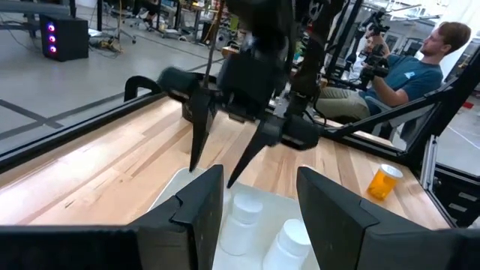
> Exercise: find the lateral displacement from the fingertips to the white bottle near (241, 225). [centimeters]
left: 1.2cm
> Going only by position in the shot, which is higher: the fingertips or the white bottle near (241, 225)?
the fingertips
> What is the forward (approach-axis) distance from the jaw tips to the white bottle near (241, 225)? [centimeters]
13.9cm
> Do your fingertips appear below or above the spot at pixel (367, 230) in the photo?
above
